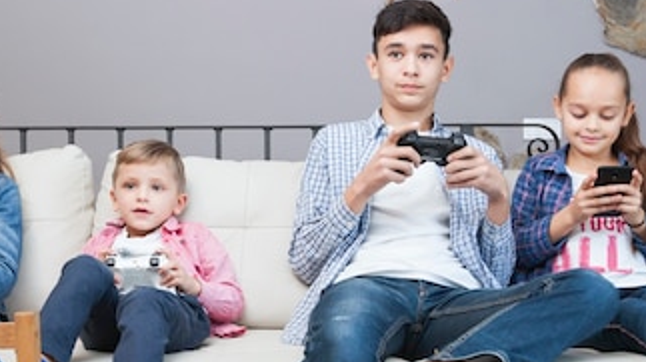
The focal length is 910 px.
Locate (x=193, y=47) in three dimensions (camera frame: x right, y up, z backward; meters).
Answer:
(-0.48, 0.49, -3.35)

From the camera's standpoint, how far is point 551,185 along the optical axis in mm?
1973

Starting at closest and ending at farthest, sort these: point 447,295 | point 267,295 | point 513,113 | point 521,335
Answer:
1. point 521,335
2. point 447,295
3. point 267,295
4. point 513,113

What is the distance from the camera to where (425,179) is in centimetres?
188

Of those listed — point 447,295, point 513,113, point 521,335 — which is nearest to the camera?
point 521,335

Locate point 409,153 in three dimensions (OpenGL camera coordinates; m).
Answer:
(0.15, 0.05, -1.62)

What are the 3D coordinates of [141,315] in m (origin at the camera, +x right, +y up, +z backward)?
(-0.32, -0.23, -1.57)

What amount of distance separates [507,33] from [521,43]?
6cm

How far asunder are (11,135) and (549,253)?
2.30 metres

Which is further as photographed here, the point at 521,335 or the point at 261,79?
the point at 261,79

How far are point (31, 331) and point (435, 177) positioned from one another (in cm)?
93

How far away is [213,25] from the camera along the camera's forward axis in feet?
11.0

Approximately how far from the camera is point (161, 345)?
4.99 ft

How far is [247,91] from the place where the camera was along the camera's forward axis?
3.35 metres

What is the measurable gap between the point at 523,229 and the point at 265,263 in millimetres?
560

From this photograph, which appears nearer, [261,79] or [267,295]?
[267,295]

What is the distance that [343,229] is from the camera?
5.70 ft

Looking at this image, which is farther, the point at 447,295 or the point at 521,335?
the point at 447,295

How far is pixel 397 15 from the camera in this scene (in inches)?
73.2

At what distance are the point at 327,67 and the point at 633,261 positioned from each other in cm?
168

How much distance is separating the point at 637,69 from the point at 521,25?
1.43ft

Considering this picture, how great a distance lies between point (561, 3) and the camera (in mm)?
3342

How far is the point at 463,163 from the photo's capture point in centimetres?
164
